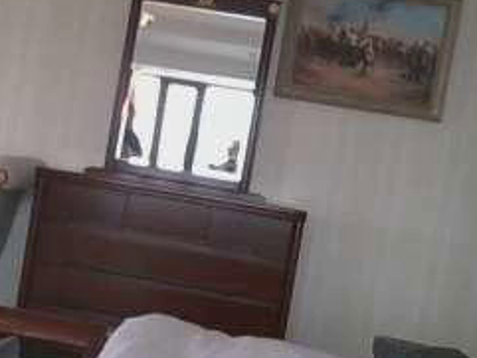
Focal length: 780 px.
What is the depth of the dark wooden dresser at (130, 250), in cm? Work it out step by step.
Actual size ≈ 111.7 cm
Edge pixels: (30, 234), (293, 278)
Apparent size = √((293 - 30)² + (278 - 234)²) = 267 px
Depth = focal length × actual size / apparent size = 780 × 111.7 / 267 = 326.3 cm
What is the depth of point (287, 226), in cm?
324.2
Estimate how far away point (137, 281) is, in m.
3.27
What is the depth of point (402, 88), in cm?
364.7
